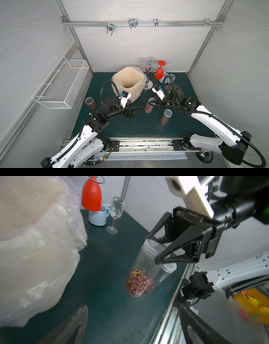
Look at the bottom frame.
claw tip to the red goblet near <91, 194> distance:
424 millimetres
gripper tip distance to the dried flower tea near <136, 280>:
110 millimetres
